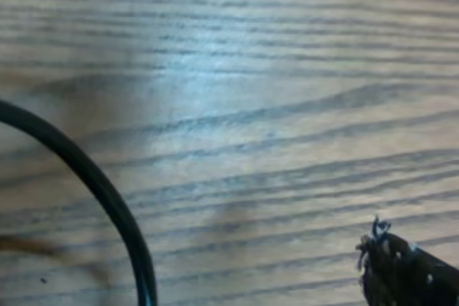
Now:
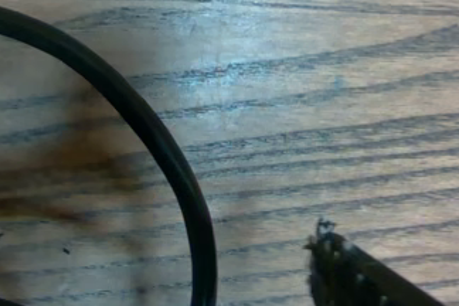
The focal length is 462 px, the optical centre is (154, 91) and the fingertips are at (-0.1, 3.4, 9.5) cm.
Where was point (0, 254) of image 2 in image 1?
out of view
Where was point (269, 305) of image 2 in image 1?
out of view
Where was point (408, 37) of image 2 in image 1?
[329, 96]
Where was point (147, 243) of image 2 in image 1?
[111, 273]
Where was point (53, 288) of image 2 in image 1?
out of view
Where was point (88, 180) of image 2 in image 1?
[62, 220]
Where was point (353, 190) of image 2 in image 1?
[285, 225]
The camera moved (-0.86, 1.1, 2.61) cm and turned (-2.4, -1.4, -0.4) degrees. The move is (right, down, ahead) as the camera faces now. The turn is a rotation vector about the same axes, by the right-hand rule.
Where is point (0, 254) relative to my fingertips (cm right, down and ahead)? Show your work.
In image 1: out of view, so can't triangulate
Depth by eye ≈ 12.5 cm
Right of the camera = (x - centre x) * depth / focal length = (0 - 154) * 12.5 / 462 = -4.2 cm
Down from the camera = (y - centre y) * depth / focal length = (254 - 91) * 12.5 / 462 = 4.4 cm
From the fingertips = (right, down, depth) - fingertips = (-4.2, 4.4, 12.5) - (-0.1, 3.4, 9.5) = (-4.1, 1.0, 3.0) cm
Would closing now pinch that exact spot? no
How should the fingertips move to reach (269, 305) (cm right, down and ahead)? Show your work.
In image 1: out of view, so can't triangulate
Depth by eye ≈ 13.0 cm
Right of the camera = (x - centre x) * depth / focal length = (269 - 154) * 13.0 / 462 = 3.2 cm
Down from the camera = (y - centre y) * depth / focal length = (305 - 91) * 13.0 / 462 = 6.0 cm
From the fingertips = (right, down, depth) - fingertips = (3.2, 6.0, 13.0) - (-0.1, 3.4, 9.5) = (3.3, 2.6, 3.5) cm
Would closing now pinch that exact spot? no
